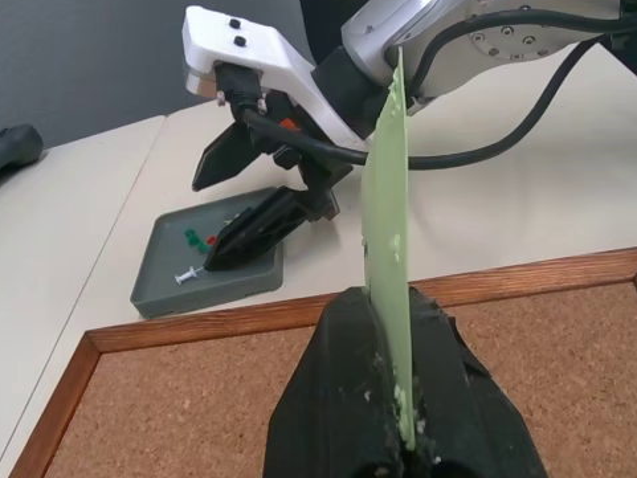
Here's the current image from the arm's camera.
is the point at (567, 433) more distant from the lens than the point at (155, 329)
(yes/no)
No.
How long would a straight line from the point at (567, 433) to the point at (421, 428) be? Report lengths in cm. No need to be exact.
Around 15 centimeters.
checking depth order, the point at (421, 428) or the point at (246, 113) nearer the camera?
The point at (421, 428).
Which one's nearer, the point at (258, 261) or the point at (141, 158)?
The point at (258, 261).
